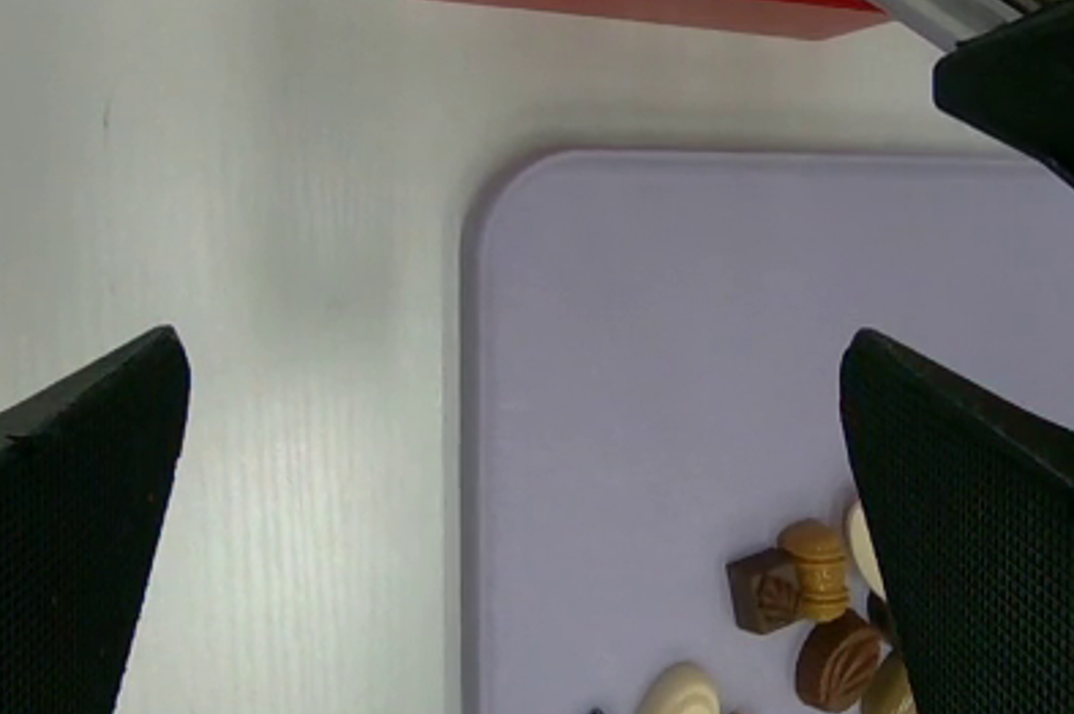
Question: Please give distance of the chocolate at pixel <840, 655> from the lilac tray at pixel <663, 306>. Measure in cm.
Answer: The straight-line distance between the chocolate at pixel <840, 655> and the lilac tray at pixel <663, 306> is 14 cm.

